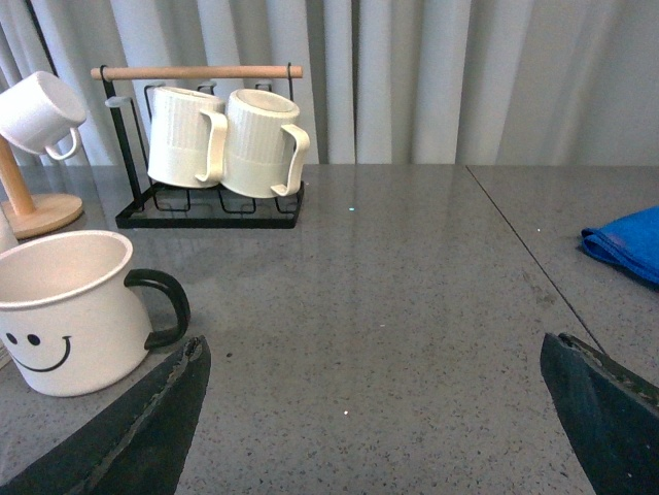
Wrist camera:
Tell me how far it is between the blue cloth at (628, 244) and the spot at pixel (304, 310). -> Best guess: 33 centimeters.
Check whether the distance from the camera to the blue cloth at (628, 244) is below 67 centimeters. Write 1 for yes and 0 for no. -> 1
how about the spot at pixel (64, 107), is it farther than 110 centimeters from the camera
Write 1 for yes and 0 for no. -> 0
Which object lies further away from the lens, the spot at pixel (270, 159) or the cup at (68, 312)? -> Looks like the spot at pixel (270, 159).
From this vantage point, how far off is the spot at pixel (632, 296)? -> About 37 centimeters.
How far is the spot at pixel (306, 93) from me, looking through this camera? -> Around 67 centimeters.
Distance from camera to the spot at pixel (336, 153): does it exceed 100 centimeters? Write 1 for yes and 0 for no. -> 0
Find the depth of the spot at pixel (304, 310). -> Somewhere near 36 centimeters.
